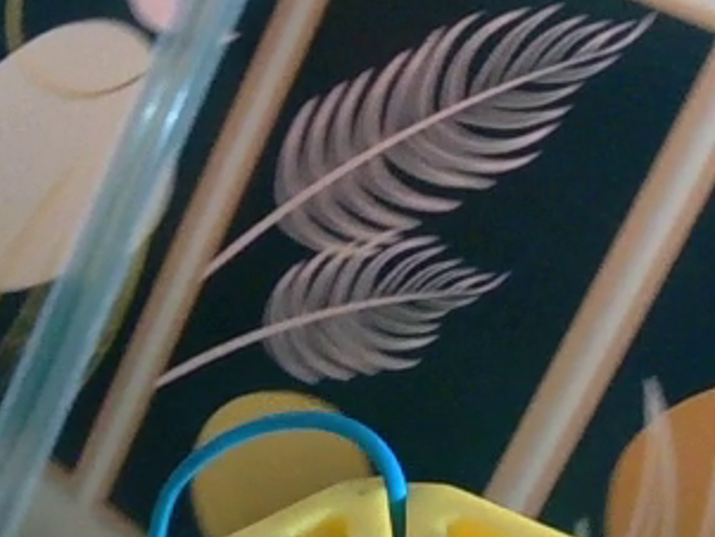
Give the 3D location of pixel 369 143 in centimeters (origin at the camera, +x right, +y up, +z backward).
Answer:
(1.0, 10.4, -77.6)

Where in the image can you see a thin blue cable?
(267, 426)

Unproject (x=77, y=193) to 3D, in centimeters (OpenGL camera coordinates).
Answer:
(-25.0, 6.8, -83.9)

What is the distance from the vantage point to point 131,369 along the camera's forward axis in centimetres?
89.2

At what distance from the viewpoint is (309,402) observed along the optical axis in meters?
0.812

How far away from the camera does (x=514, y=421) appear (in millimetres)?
735

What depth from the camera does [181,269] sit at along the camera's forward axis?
86.3 cm

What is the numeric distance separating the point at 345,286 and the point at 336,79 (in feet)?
0.571

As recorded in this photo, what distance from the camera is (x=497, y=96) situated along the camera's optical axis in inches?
28.55

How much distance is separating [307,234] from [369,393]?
0.143 m

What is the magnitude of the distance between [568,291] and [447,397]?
0.430ft

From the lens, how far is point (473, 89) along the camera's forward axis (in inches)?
28.88

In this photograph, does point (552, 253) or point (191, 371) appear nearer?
point (552, 253)

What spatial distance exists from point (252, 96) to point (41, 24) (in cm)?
19.2

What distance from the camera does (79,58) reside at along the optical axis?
75.3 cm

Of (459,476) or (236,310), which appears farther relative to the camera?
(236,310)

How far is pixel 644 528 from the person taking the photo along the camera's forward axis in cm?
69.6
